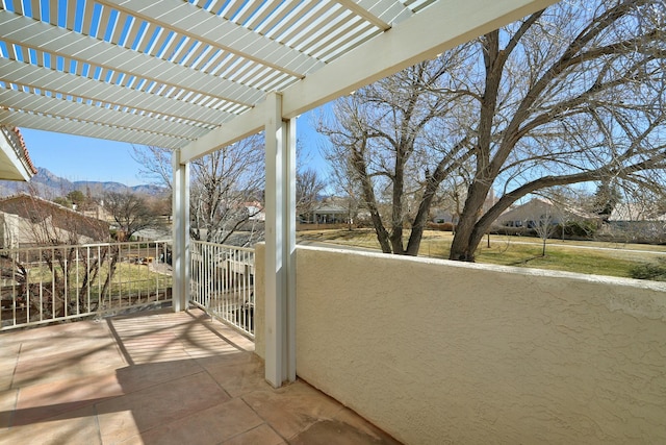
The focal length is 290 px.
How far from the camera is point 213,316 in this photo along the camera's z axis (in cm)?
446

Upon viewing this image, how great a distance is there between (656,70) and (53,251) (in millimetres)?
9875

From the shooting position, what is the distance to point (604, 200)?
15.9 feet

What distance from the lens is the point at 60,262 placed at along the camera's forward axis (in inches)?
240

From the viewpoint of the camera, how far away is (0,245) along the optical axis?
6.44 m

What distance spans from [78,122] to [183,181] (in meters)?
1.50

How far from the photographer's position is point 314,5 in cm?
183

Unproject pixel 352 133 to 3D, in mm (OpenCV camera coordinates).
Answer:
(529, -2432, 8086)

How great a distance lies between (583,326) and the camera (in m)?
1.31

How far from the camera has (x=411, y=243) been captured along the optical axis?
8.11m

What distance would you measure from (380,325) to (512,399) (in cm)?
85

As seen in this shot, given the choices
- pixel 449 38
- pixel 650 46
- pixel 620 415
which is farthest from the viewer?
pixel 650 46

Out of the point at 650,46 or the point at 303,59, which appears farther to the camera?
the point at 650,46

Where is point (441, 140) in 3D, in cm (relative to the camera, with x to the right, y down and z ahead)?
(247, -187, 668)

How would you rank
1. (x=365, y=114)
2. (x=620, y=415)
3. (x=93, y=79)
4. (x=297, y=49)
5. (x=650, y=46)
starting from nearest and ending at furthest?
(x=620, y=415)
(x=297, y=49)
(x=93, y=79)
(x=650, y=46)
(x=365, y=114)

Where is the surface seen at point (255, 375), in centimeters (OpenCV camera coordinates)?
(-76, 151, 290)

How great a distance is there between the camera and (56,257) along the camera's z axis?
620 centimetres

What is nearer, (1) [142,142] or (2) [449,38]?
(2) [449,38]

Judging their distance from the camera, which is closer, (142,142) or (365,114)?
(142,142)

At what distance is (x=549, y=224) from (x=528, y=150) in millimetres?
1655

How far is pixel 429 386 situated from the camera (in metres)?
1.83

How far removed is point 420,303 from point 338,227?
7.71 meters

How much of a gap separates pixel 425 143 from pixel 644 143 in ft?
11.9
